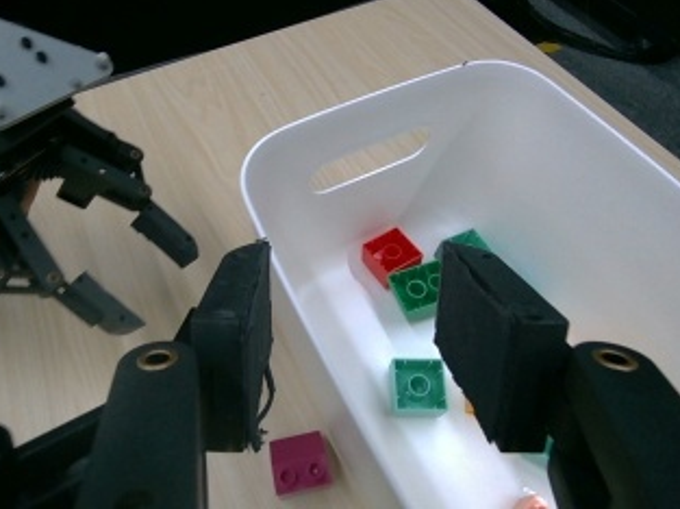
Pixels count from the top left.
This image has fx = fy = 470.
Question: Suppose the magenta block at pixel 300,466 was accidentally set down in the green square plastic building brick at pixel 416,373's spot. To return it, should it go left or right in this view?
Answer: left

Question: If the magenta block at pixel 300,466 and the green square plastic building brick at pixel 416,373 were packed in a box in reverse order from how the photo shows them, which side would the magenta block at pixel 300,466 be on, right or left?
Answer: right

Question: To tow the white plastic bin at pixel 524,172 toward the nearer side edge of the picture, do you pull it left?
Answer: no

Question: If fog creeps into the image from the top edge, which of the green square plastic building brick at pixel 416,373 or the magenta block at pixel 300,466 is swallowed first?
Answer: the green square plastic building brick

